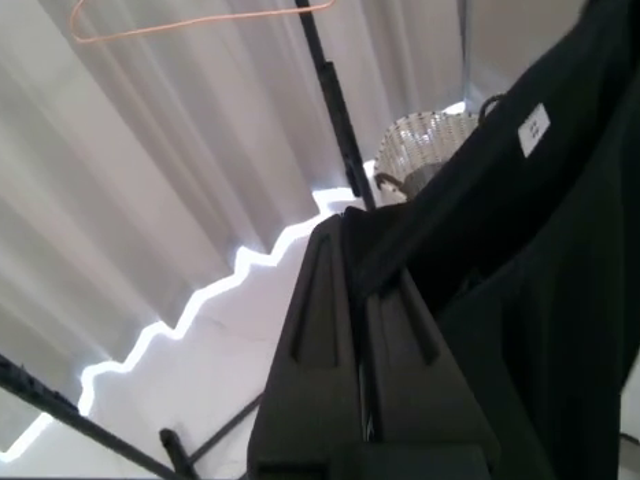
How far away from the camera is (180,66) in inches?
45.95

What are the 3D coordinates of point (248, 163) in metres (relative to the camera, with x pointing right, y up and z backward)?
(-0.224, 0.240, -1.413)

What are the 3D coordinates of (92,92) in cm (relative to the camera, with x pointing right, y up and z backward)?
(-55.4, 35.9, -107.1)

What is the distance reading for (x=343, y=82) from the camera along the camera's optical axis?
1.497 meters

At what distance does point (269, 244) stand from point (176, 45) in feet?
2.336

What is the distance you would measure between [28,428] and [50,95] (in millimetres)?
1011

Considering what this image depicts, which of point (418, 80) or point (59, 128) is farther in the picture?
point (418, 80)

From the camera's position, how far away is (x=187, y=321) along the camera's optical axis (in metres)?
1.480

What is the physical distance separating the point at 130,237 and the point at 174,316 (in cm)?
32.3

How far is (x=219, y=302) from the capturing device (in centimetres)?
150.8

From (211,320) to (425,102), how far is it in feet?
3.798

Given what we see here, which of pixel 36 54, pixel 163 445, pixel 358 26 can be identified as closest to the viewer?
pixel 36 54

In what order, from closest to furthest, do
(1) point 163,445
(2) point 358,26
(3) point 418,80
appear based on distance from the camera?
1. (1) point 163,445
2. (2) point 358,26
3. (3) point 418,80

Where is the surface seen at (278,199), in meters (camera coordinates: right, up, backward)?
(-0.141, 0.138, -1.542)

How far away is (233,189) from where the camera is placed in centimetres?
141.8

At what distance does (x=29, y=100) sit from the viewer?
3.293 ft

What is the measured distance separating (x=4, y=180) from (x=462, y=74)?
163.8cm

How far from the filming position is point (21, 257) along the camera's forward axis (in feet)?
3.749

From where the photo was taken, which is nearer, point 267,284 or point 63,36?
point 63,36

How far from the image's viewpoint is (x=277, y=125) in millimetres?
1411

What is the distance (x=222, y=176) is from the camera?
1375mm

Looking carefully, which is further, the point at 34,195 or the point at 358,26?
the point at 358,26
